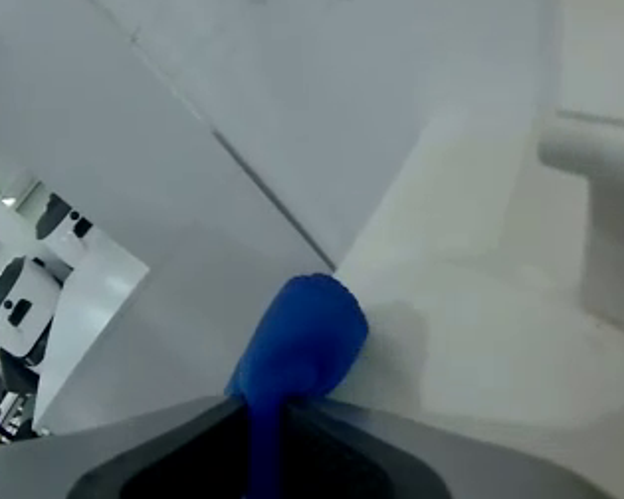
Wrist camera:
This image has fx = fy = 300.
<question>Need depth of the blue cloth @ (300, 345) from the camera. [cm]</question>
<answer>Around 10.5cm.</answer>
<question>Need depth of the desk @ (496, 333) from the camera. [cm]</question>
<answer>Around 12.0cm.</answer>
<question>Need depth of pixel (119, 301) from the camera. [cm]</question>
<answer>Around 43.1cm.</answer>
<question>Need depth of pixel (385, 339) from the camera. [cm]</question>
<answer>Around 14.9cm.</answer>
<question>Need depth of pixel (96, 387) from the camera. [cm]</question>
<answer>Around 40.1cm.</answer>
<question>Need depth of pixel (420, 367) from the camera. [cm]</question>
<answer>Around 12.9cm.</answer>
